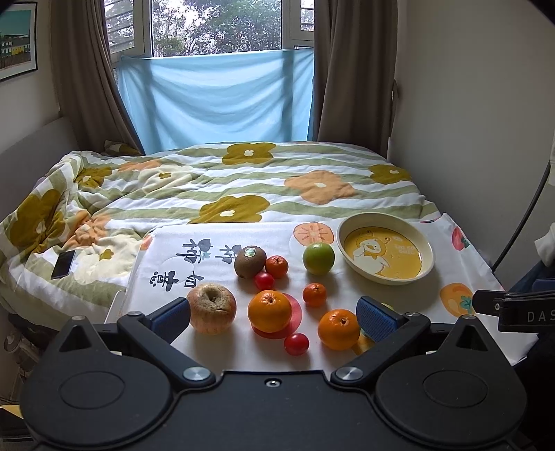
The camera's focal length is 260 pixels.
Q: Does the spot at pixel column 332, row 58 lie farther from the camera than the spot at pixel column 335, row 266? (Y/N)
A: Y.
Q: Does the spot at pixel column 218, row 256 lie farther from the camera than the spot at pixel column 197, row 146? (Y/N)
A: N.
Q: Does the spot at pixel column 369, row 108 lie farther from the camera than the spot at pixel column 324, row 431? (Y/N)
A: Y.
Q: How far are the spot at pixel column 197, row 146 and the spot at pixel column 212, row 99 from each other (cm)?
A: 39.1 cm.
Q: In this picture, how far from the camera is the spot at pixel column 212, row 99 (cm)?
A: 146.5 cm.
